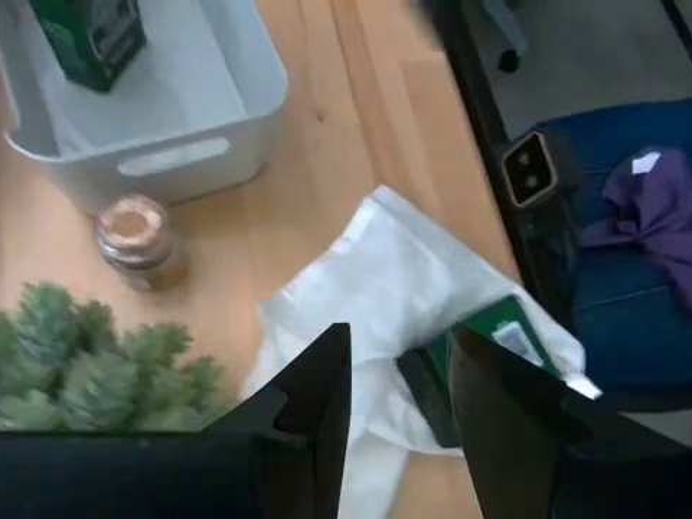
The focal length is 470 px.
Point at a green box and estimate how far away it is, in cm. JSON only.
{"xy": [91, 28], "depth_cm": 26.8}
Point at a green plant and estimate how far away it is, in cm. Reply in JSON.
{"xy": [43, 372], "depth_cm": 15.9}
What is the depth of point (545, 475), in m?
0.06
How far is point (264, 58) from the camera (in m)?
0.27
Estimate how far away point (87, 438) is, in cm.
3.5
